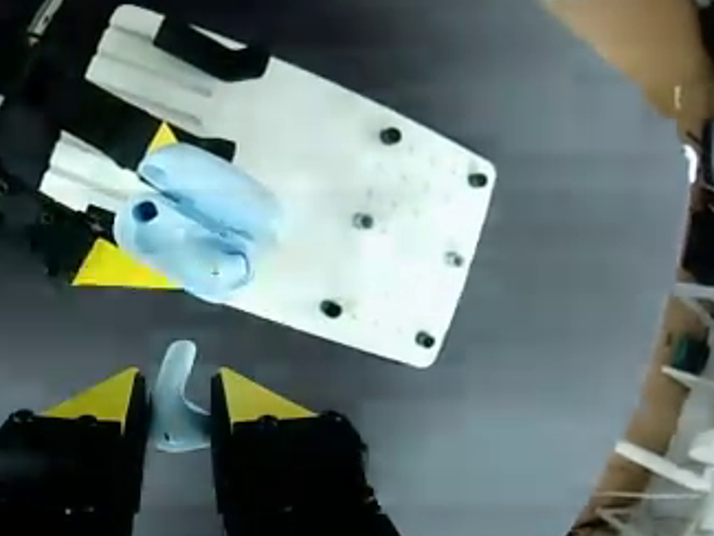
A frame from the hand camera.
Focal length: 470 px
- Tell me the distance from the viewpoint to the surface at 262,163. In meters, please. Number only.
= 0.279
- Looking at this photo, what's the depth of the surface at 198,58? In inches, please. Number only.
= 9.4
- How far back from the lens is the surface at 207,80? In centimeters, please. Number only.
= 25.8
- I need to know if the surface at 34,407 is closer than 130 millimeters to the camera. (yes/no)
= No
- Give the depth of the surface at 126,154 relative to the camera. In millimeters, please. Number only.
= 135
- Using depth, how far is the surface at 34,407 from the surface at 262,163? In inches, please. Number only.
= 8.9
